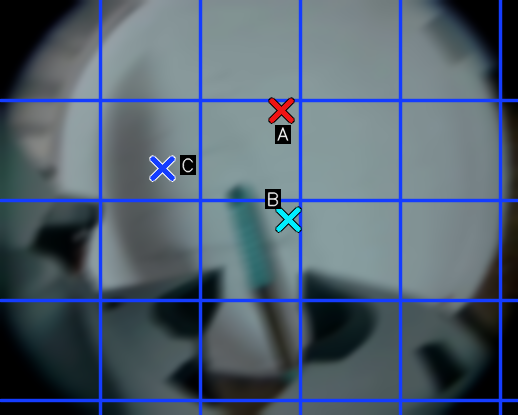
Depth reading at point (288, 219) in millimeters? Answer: 127mm
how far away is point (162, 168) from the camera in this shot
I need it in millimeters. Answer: 127mm
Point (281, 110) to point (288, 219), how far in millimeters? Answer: 112mm
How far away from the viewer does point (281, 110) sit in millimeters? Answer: 103mm
